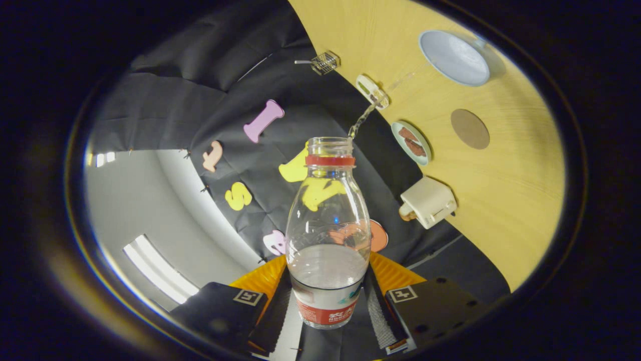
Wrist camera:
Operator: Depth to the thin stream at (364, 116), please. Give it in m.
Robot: around 0.690 m
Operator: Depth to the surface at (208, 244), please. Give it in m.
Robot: around 1.326 m
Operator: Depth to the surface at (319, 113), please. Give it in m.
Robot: around 0.754 m
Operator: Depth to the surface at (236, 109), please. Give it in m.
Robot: around 0.874 m
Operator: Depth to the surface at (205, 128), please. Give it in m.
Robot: around 0.985 m
